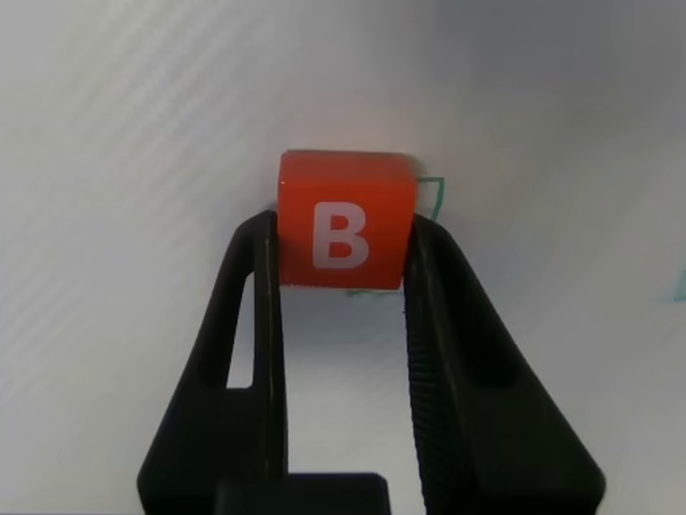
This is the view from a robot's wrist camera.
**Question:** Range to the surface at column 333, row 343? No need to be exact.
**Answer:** 15 cm

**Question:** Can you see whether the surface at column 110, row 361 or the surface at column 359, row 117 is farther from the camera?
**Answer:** The surface at column 110, row 361

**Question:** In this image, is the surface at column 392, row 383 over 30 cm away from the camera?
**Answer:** No

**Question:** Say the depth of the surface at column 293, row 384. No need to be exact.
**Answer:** 16 cm

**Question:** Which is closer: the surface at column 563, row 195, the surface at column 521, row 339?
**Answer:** The surface at column 563, row 195

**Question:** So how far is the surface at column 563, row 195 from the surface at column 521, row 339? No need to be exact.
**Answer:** 5 cm

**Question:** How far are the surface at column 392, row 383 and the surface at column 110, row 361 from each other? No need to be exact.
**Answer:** 9 cm

